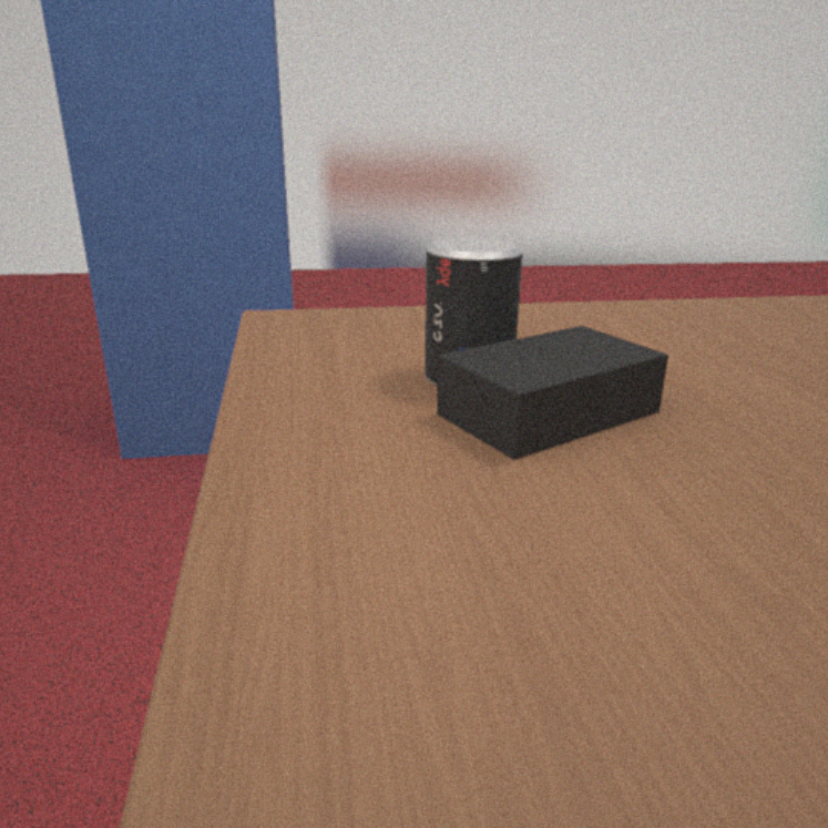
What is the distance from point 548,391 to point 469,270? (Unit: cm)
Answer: 12.0 cm.
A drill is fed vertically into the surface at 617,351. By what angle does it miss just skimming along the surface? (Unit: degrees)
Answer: 90 deg.
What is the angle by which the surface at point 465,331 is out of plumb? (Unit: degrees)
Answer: 0 deg.
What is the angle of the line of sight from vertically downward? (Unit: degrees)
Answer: 66 deg.
